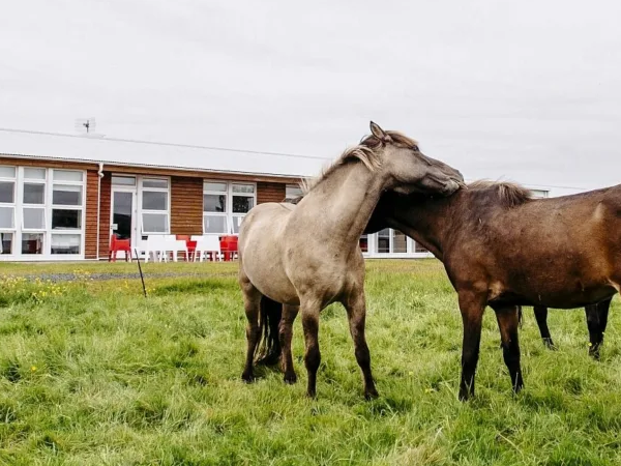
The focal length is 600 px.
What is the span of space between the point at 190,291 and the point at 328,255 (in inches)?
241

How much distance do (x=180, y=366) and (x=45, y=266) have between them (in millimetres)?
12155

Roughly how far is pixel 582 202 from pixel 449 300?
5.59 m

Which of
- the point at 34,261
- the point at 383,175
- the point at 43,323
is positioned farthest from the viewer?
the point at 34,261

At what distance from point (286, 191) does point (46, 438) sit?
22828 millimetres

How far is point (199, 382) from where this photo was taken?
508 cm

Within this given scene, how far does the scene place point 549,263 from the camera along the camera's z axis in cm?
465

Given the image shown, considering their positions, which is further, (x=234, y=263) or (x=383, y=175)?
(x=234, y=263)

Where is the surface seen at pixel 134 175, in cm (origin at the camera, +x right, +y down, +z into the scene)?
(-692, -223, 2273)

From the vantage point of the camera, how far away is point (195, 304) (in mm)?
8764

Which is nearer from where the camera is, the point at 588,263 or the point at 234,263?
the point at 588,263

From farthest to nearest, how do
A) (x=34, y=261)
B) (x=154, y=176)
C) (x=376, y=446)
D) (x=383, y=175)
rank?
1. (x=154, y=176)
2. (x=34, y=261)
3. (x=383, y=175)
4. (x=376, y=446)

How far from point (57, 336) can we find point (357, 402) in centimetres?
334

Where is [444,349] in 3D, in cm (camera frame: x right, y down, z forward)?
(143, 130, 682)

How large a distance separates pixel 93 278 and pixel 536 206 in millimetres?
9608

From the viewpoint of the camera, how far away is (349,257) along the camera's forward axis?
5.13 m

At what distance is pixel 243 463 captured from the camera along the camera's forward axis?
128 inches

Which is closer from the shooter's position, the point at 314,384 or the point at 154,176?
the point at 314,384

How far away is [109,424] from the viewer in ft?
12.6

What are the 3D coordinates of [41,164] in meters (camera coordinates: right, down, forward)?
(-9.38, -2.42, 19.90)

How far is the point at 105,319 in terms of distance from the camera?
706 cm

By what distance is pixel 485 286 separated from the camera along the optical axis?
197 inches

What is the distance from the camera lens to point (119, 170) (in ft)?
71.9
